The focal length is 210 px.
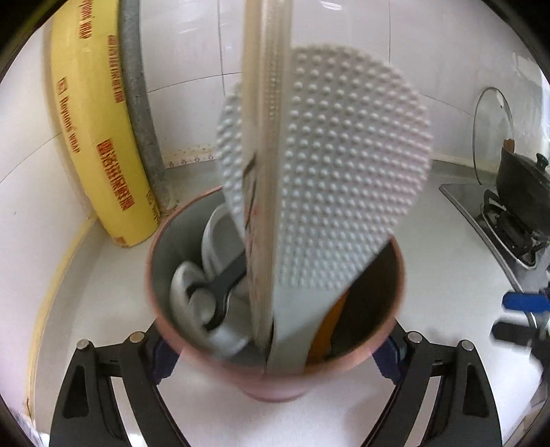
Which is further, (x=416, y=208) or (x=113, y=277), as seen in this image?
(x=416, y=208)

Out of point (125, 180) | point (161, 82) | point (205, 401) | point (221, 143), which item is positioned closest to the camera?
point (221, 143)

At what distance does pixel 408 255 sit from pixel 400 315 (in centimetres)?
8.5

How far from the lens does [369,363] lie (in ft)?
0.456

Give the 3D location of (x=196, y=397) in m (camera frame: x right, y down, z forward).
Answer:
(-0.062, 0.126, 0.120)

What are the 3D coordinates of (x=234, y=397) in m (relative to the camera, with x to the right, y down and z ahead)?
(-0.031, 0.123, 0.124)

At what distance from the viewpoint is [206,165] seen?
13.74 inches

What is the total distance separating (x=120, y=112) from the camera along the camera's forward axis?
138 millimetres

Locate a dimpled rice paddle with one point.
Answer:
[330,193]

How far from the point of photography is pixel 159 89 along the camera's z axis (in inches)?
9.71

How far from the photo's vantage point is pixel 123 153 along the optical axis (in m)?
0.163

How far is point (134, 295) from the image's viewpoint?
18.3 cm

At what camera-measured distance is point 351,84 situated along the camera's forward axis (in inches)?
1.38

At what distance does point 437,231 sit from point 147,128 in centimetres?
40.8

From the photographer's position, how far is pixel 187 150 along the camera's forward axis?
332 millimetres

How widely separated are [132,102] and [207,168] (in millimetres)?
209

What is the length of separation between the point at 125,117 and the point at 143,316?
0.202 m

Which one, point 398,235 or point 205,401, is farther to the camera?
point 398,235
